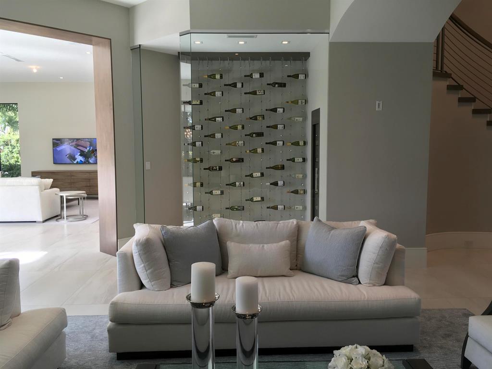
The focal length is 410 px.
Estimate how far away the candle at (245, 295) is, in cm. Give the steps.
Edges: (247, 276), (247, 314)
Actual span ≈ 17.4 cm
Span in the image = 314 - 276 = 38 px
Distance = focal length × actual span / span in the image = 410 × 17.4 / 38 = 187.7 cm
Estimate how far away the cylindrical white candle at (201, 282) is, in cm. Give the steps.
Edges: (203, 261), (203, 303)
Actual span ≈ 17.7 cm
Span in the image = 303 - 261 = 42 px
Distance = focal length × actual span / span in the image = 410 × 17.7 / 42 = 172.8 cm
